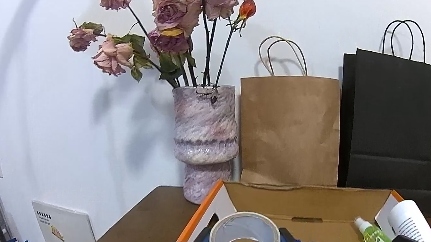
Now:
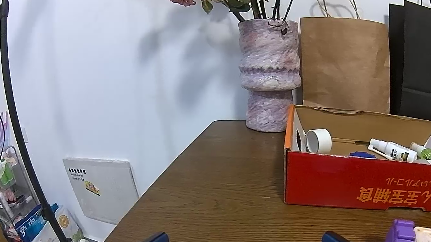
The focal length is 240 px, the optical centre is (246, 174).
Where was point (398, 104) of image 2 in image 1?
[346, 172]
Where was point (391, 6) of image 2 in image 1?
[345, 56]
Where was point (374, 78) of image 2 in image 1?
[319, 143]
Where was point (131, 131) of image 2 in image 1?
[88, 186]
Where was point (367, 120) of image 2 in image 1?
[305, 195]
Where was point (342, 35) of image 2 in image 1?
[284, 97]
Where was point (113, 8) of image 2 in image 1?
[72, 60]
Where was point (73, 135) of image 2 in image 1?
[40, 180]
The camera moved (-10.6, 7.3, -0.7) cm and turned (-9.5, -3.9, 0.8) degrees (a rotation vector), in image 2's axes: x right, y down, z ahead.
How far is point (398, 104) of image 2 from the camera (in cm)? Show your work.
Match in image 1: (346, 172)
Lens distortion: too large to triangulate
Depth by eye ≈ 42.7 cm
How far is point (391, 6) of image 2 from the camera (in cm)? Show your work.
Match in image 1: (345, 56)
Lens distortion: too large to triangulate
Depth by eye ≈ 37.6 cm
